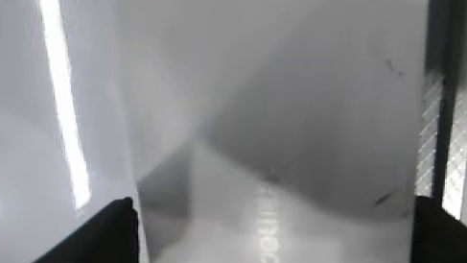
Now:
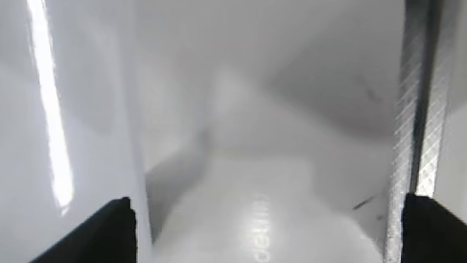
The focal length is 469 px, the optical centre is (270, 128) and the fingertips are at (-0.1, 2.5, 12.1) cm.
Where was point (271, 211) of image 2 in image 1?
[279, 209]
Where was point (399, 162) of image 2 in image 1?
[425, 151]
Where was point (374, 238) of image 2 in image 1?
[398, 238]
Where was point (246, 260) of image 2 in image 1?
out of view
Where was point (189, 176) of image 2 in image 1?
[185, 180]
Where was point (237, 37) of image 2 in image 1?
[233, 11]
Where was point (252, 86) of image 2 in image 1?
[252, 68]
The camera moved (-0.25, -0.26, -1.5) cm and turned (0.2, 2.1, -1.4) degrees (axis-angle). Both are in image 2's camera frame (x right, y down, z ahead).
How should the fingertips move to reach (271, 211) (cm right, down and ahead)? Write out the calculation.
Match in image 1: (279, 209)
Lens distortion: small
Corrected for the turn = (279, 209) rotated by (-0.2, -2.1, 1.4) degrees = (260, 211)
Parallax in x = 260 - 271 = -11 px
Pixels from centre = 260 - 270 = -10 px
Depth = (focal length × move right - pixels from centre × move ahead) / parallax = (469 × (-0.25) - (-10) × (-1.5)) / (-11) = (-117.25 - 15) / (-11) = -132.25 / (-11) = 12.0 cm
Right of the camera = (x - centre x) × depth / focal length = (271 - 270) × 12.0 / 469 = 0.0 cm
Down from the camera = (y - centre y) × depth / focal length = (211 - 128) × 12.0 / 469 = 2.1 cm
Offset = (right, down, depth) - fingertips = (0.0, 2.1, 12.0) - (-0.1, 2.5, 12.1) = (0.1, -0.4, -0.1) cm
Between the fingers? yes
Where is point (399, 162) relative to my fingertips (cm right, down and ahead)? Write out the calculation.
Match in image 1: (425, 151)
Lens distortion: small
Corrected for the turn = (425, 151) rotated by (-0.2, -2.1, 1.4) degrees = (406, 156)
Parallax in x = 406 - 399 = 7 px, too small to triangulate
Depth by eye ≈ 14.0 cm
Right of the camera = (x - centre x) × depth / focal length = (399 - 270) × 14.0 / 469 = 3.9 cm
Down from the camera = (y - centre y) × depth / focal length = (162 - 128) × 14.0 / 469 = 1.0 cm
Offset = (right, down, depth) - fingertips = (3.9, 1.0, 14.0) - (-0.1, 2.5, 12.1) = (4.0, -1.5, 1.9) cm
Between the fingers? no
